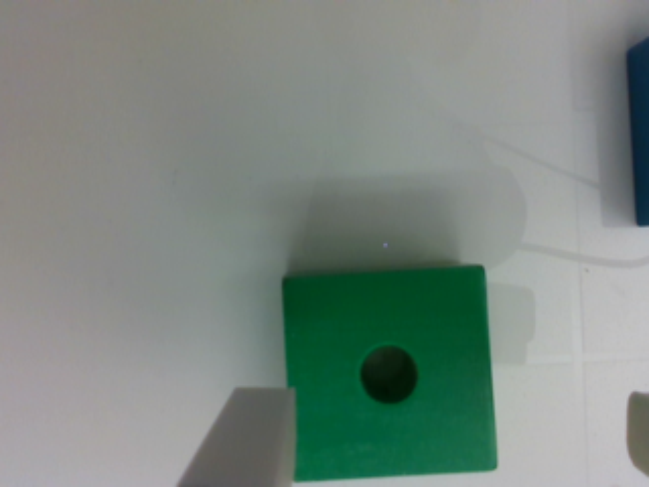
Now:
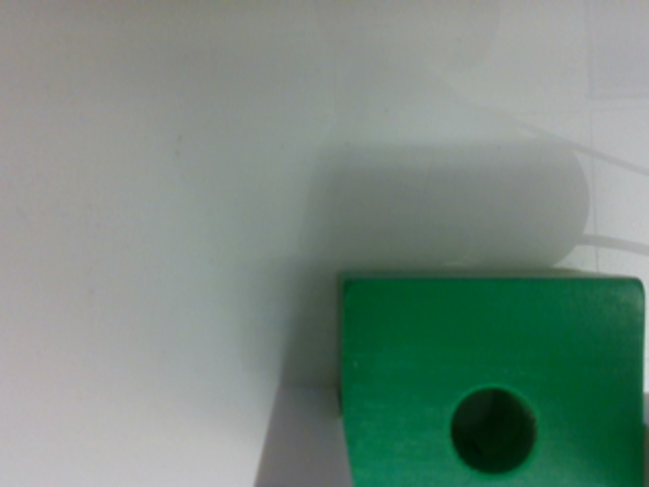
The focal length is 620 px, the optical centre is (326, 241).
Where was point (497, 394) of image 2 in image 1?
[398, 352]
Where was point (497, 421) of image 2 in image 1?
[399, 371]
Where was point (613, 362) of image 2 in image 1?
[468, 324]
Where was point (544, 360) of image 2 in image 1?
[421, 324]
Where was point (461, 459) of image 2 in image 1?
[368, 395]
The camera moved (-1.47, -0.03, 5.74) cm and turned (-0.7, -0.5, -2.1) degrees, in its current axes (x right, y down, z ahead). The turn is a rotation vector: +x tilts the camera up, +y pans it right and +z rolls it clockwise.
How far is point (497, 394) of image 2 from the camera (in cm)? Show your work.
In image 1: (398, 352)
Lens distortion: small
Corrected for the turn = (398, 352) rotated by (0.7, 0.5, 2.1) degrees = (399, 347)
Disparity in x = 399 - 497 = -98 px
Pixels from centre = 399 - 326 = 73 px
Depth = (focal length * move right - pixels from centre * move ahead) / disparity = (620 * (-1.47) - 73 * 5.74) / (-98) = (-911.4 - 419.02) / (-98) = -1330.42 / (-98) = 13.6 cm
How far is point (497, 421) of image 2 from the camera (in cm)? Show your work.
In image 1: (399, 371)
Lens distortion: small
Corrected for the turn = (399, 371) rotated by (0.7, 0.5, 2.1) degrees = (400, 366)
Disparity in x = 400 - 497 = -97 px
Pixels from centre = 400 - 326 = 74 px
Depth = (focal length * move right - pixels from centre * move ahead) / disparity = (620 * (-1.47) - 74 * 5.74) / (-97) = (-911.4 - 424.76) / (-97) = -1336.16 / (-97) = 13.8 cm
